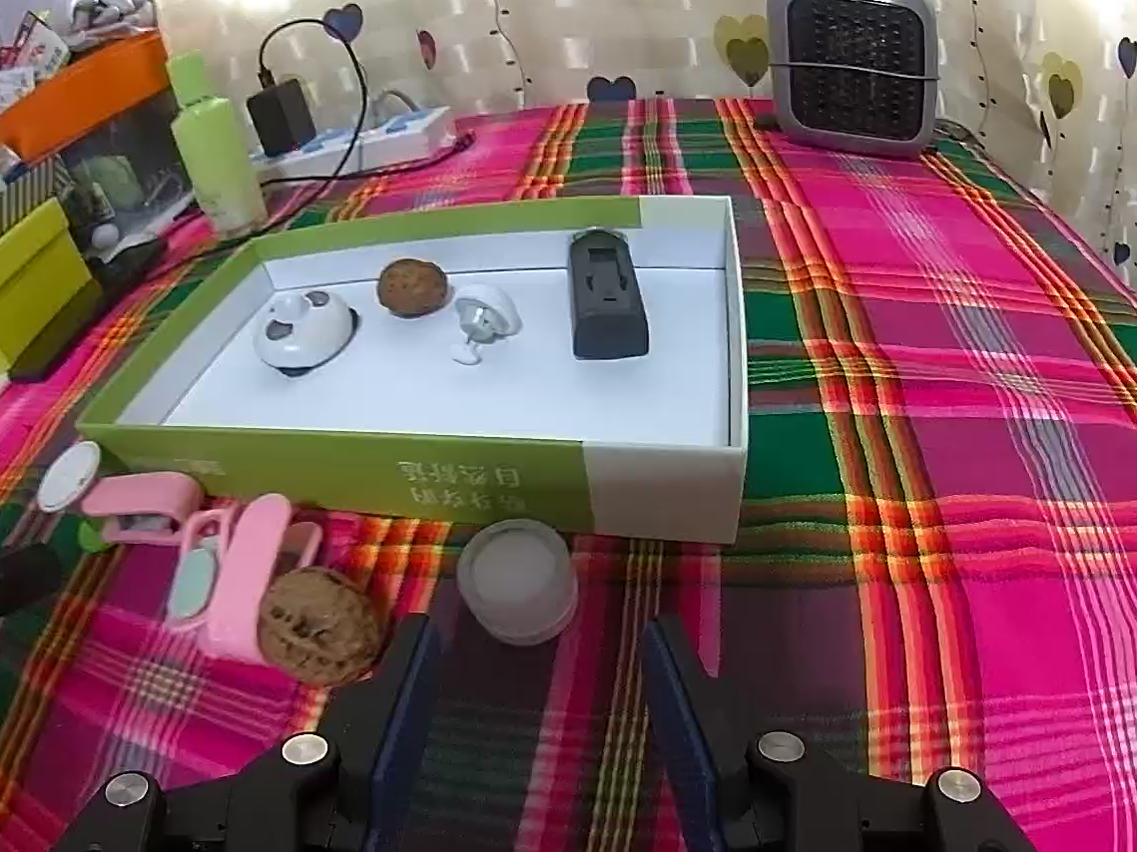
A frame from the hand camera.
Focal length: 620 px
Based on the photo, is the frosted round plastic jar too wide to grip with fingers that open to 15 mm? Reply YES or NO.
YES

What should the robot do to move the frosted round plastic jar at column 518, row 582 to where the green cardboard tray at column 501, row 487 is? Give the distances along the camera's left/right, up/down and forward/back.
left 5 mm, up 22 mm and forward 15 mm

